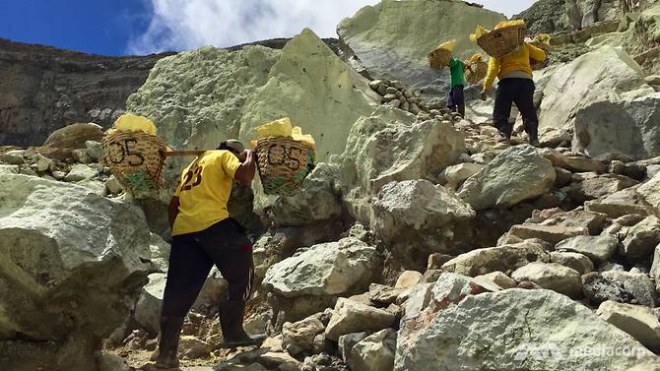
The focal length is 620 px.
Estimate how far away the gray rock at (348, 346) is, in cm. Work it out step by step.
Edges: (366, 332), (343, 361)
True span: about 17.4 cm
Apparent span = sqrt((366 - 343)^2 + (361 - 332)^2) = 37 px
Distance = focal length * true span / apparent span = 620 * 17.4 / 37 = 291.6 cm
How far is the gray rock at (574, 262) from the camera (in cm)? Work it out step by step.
Edges: (549, 252), (593, 270)
True span: about 22.9 cm
Apparent span = sqrt((593 - 549)^2 + (270 - 252)^2) = 48 px
Distance = focal length * true span / apparent span = 620 * 22.9 / 48 = 295.8 cm
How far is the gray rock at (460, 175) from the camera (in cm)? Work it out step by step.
Edges: (439, 179), (484, 165)
True span: about 35.0 cm
Apparent span = sqrt((484 - 439)^2 + (179 - 165)^2) = 47 px
Distance = focal length * true span / apparent span = 620 * 35.0 / 47 = 461.7 cm
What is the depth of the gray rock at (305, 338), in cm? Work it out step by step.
Edges: (281, 331), (324, 330)
True span: about 22.0 cm
Apparent span = sqrt((324 - 281)^2 + (331 - 330)^2) = 43 px
Distance = focal length * true span / apparent span = 620 * 22.0 / 43 = 317.2 cm
